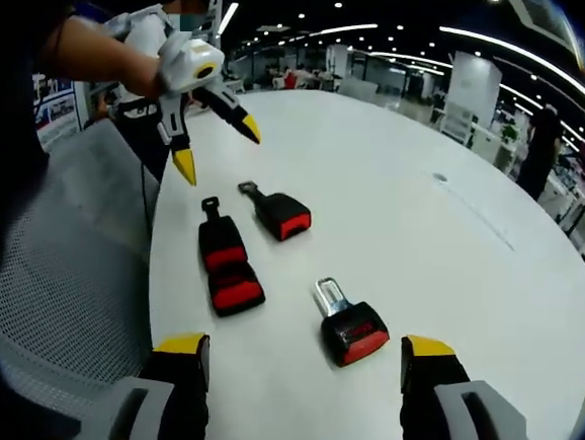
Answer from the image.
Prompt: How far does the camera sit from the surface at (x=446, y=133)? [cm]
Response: 224.0 centimetres

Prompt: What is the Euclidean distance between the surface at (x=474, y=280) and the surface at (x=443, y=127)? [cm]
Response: 310.5 centimetres

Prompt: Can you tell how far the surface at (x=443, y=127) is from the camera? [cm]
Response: 226.0 centimetres

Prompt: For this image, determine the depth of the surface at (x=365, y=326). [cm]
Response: 15.7 centimetres

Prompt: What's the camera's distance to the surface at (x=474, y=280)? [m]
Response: 0.215 metres

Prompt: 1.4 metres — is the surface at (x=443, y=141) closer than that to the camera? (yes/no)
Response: yes

